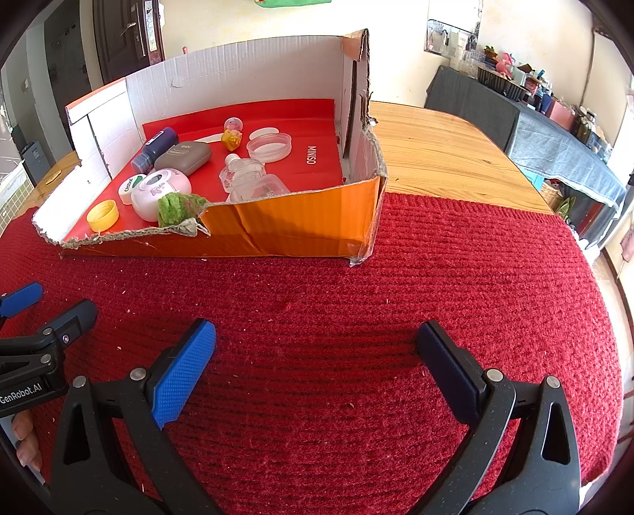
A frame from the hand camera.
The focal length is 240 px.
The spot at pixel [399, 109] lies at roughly 33.0 centimeters from the camera.
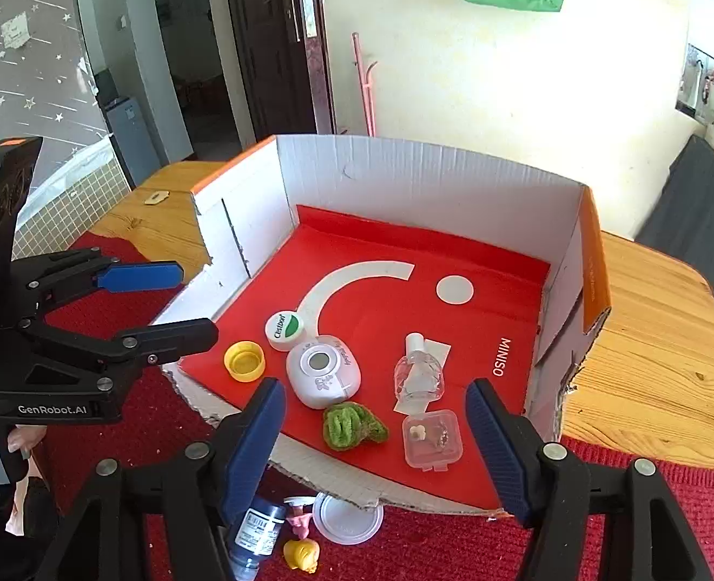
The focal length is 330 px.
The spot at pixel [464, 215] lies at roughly 26.5 centimeters from the camera.
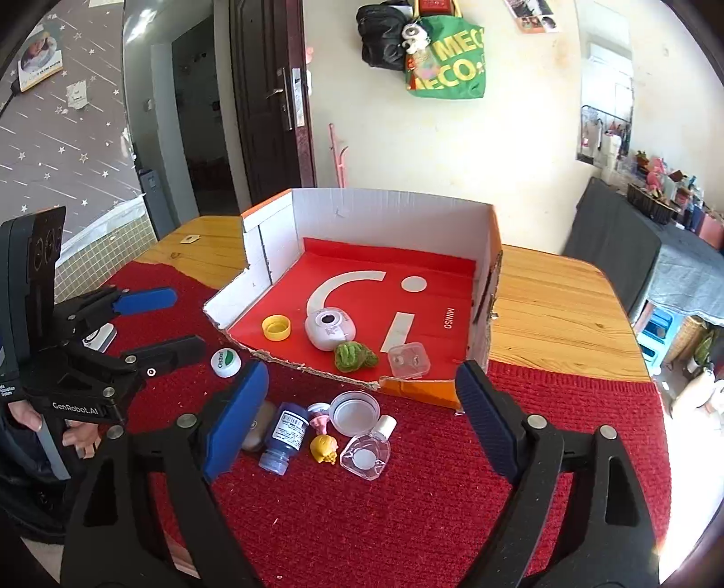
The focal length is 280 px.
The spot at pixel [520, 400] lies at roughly 20.9 centimeters from the camera.
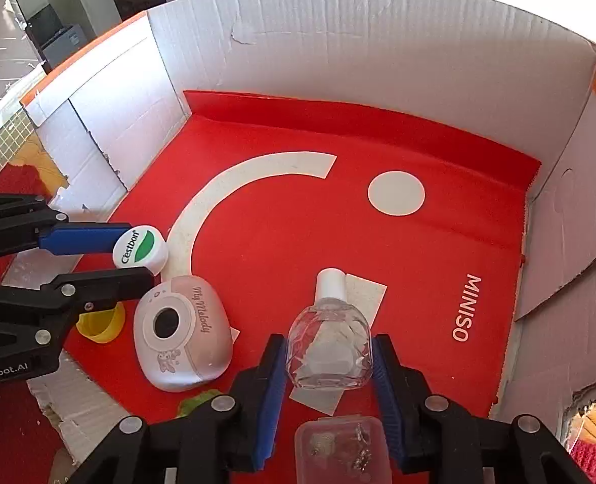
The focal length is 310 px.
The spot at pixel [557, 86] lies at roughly 9.4 centimeters from the camera.
